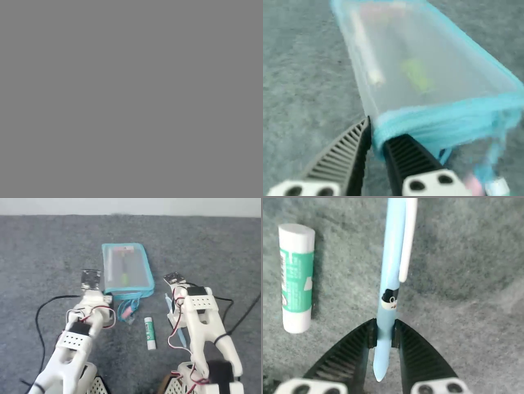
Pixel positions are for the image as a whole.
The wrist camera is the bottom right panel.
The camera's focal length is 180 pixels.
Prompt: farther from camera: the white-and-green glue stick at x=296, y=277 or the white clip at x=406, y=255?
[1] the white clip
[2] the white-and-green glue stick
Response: [2] the white-and-green glue stick

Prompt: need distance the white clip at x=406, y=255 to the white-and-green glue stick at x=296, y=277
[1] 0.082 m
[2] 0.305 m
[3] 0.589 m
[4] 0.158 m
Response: [1] 0.082 m

